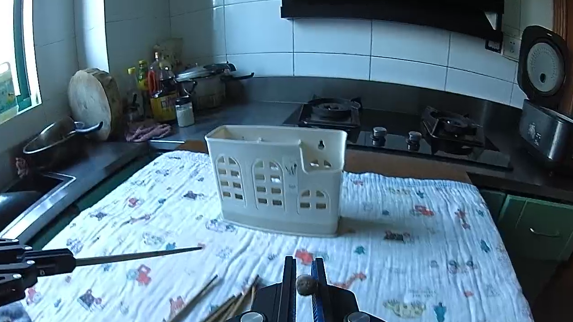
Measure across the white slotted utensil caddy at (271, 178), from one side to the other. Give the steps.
Physical size: about 15.7 cm
Edge pixels: (268, 231), (276, 126)
Size in pixels = sqrt((276 - 268)^2 + (231 - 126)^2) = 105 px
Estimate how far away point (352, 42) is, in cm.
101.7
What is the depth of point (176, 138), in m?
0.85
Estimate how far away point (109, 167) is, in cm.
71.9
